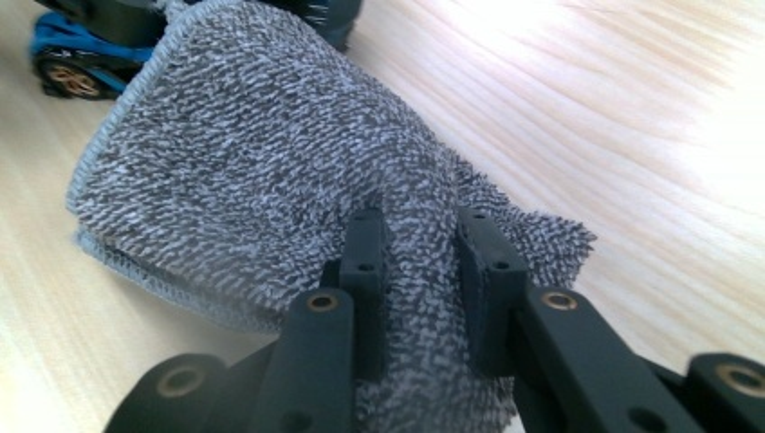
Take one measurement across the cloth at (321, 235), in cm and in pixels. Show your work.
Physical size ≈ 6.8 cm
Opposite edges: (260, 327), (407, 106)
Apparent size = sqrt((407 - 260)^2 + (327 - 106)^2) = 265 px
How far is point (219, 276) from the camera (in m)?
0.082
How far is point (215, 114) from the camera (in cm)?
9.1
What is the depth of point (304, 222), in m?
0.088
